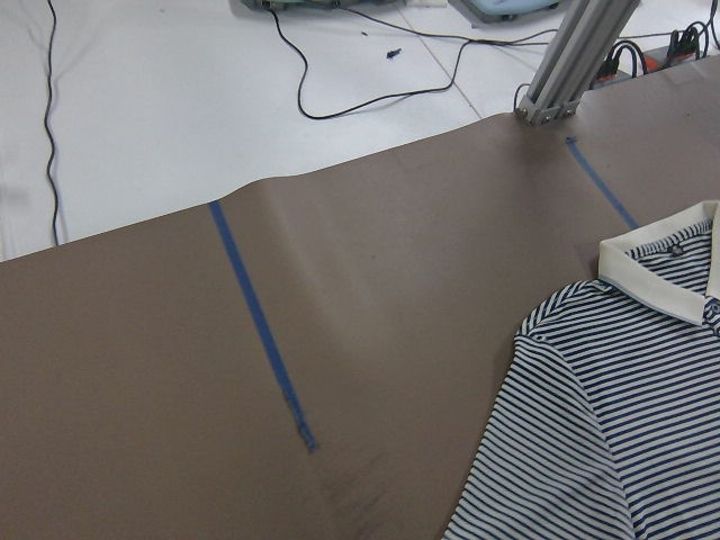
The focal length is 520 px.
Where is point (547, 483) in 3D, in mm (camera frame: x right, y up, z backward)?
(147, -166, -412)

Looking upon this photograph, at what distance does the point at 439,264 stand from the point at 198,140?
1.240ft

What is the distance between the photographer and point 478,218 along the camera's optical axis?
1.765 feet

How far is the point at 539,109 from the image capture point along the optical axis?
58.7 cm

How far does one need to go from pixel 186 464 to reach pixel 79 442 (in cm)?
8.2

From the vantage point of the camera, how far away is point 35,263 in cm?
45.8

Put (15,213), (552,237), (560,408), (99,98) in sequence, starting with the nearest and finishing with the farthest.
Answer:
(560,408)
(552,237)
(15,213)
(99,98)

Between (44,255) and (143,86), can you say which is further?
(143,86)

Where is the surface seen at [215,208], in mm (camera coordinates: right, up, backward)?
(-140, 62, -506)

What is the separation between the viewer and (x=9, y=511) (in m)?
0.364

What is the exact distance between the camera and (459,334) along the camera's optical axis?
47.1 centimetres

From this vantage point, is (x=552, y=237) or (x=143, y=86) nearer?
(x=552, y=237)

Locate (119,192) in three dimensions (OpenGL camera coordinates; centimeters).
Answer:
(-29.0, 9.6, -62.9)

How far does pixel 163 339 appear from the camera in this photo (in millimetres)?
438

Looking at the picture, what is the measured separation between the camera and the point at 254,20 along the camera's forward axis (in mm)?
815

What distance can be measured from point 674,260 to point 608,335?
0.125m

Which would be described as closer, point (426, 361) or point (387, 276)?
point (426, 361)

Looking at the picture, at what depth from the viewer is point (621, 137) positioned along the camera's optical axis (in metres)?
0.620

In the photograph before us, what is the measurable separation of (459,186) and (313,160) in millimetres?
222

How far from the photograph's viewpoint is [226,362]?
43.4 centimetres

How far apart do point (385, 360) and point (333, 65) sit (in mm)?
516

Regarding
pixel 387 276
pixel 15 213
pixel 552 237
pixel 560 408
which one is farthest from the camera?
pixel 15 213

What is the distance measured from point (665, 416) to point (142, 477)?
0.429 meters
